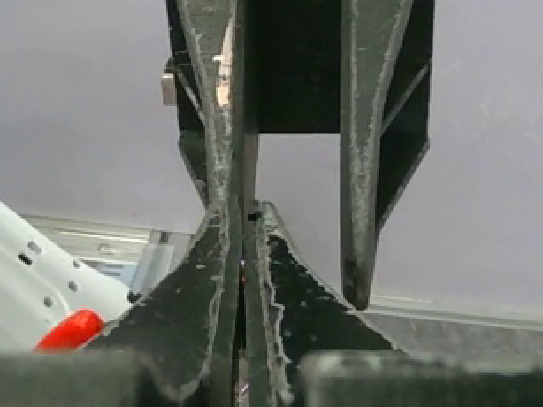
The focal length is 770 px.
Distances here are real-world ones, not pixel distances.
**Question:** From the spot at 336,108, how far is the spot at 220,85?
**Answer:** 6 cm

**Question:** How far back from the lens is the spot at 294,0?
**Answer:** 21 cm

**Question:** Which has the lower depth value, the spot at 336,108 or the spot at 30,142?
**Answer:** the spot at 336,108

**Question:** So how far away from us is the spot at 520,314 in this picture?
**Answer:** 74 cm

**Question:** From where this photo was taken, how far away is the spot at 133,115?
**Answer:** 70 cm

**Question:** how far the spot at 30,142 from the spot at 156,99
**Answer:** 13 cm

